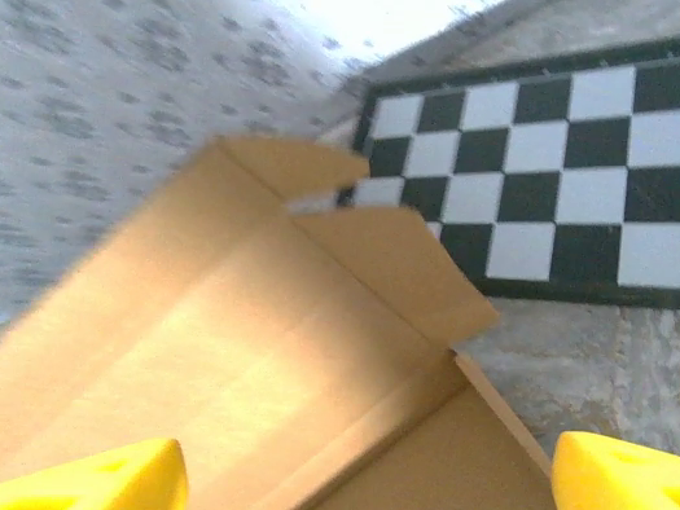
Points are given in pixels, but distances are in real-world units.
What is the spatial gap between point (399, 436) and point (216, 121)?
1.102ft

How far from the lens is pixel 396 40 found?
0.460m

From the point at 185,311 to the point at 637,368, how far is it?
265 mm

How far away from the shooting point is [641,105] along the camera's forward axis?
12.68 inches

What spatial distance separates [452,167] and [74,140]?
0.351m

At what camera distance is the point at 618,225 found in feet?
0.982

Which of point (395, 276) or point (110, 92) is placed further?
point (110, 92)

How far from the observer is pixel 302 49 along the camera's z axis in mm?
450

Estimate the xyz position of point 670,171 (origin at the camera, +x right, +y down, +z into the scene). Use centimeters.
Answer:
(20.0, -5.1, 29.7)

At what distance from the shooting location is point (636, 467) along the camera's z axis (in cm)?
7.2

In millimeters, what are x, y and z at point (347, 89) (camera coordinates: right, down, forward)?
(8, -160, 494)

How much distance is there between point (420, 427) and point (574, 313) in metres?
0.132

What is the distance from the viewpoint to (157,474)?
0.083 metres

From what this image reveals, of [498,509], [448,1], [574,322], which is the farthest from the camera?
[448,1]

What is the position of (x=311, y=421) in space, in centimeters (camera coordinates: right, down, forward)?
(-1.7, 10.0, 30.2)

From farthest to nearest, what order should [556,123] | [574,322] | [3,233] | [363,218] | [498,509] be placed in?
1. [3,233]
2. [556,123]
3. [574,322]
4. [498,509]
5. [363,218]

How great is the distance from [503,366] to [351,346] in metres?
0.129

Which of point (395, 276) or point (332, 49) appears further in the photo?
point (332, 49)

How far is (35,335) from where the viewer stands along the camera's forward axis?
19.3cm

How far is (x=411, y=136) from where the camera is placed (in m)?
0.411

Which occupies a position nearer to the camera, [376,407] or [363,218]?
[363,218]

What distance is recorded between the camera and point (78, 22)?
0.398 m

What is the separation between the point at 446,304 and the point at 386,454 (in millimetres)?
140
